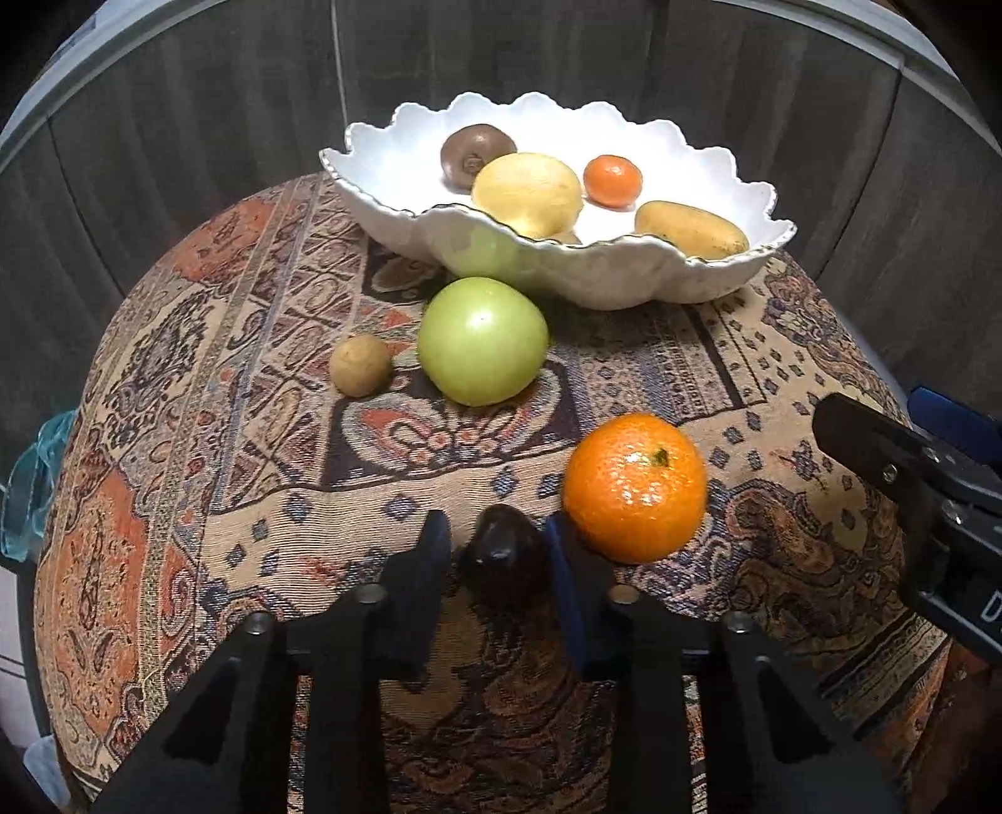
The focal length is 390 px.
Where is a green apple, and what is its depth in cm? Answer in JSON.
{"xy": [481, 342], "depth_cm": 12.6}
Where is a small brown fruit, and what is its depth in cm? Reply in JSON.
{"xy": [361, 365], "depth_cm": 14.1}
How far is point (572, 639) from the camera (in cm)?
7.5
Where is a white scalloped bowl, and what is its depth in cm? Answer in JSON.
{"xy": [602, 276], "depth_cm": 12.9}
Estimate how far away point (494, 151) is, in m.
0.21
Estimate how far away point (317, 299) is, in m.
0.19
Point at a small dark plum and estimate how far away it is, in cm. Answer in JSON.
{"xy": [505, 555], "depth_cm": 10.3}
